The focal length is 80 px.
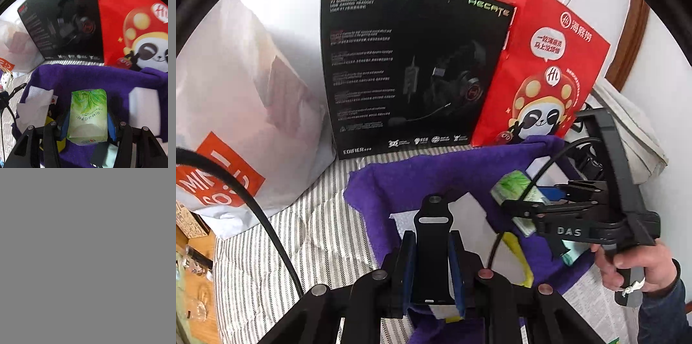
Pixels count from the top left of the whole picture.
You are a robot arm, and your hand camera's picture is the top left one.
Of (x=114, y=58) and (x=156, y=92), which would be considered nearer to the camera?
(x=156, y=92)

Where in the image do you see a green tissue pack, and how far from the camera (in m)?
[88, 113], 0.098 m

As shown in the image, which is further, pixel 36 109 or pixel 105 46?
pixel 105 46

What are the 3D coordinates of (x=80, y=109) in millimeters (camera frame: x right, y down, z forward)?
(-5, 35, 104)

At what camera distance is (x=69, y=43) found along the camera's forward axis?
17.2cm

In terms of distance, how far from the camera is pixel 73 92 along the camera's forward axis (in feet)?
0.40

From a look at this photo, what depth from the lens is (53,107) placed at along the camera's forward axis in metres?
0.13

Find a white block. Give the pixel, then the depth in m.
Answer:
(143, 109), 0.088 m

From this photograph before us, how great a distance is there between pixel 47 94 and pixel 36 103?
28 mm

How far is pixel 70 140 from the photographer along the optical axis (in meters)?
0.08

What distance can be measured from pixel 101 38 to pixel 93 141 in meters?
0.17

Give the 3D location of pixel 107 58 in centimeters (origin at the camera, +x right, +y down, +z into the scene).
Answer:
(5.1, -5.8, 16.4)

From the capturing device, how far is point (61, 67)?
169 mm

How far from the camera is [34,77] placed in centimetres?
18.6

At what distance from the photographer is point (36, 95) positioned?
0.492 ft

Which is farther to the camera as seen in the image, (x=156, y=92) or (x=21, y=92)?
(x=21, y=92)

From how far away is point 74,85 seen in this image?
16.8 centimetres

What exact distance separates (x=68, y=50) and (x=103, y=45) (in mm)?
96

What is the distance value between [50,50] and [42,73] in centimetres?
7.5
